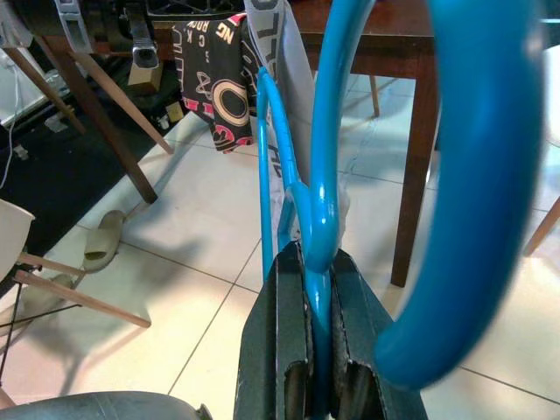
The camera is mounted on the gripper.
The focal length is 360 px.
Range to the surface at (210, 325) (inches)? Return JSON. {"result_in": 37.5}
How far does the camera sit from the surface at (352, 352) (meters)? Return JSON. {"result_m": 0.063}
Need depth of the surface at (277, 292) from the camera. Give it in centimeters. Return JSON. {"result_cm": 7.4}
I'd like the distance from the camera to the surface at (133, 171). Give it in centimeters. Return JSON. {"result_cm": 121.8}
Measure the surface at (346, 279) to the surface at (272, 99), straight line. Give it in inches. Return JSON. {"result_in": 3.4}
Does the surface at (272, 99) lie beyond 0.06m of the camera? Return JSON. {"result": true}
